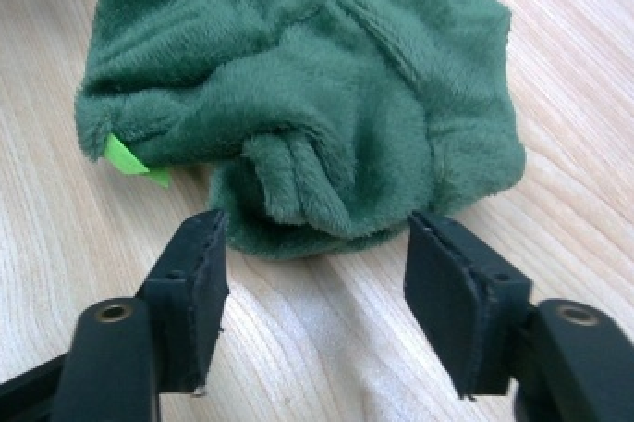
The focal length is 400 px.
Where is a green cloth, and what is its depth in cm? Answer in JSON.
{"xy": [333, 93], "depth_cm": 11.5}
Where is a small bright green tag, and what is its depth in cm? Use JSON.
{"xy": [117, 154], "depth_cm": 12.9}
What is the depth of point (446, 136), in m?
0.12
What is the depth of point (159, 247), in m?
0.15
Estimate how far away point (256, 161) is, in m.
0.11
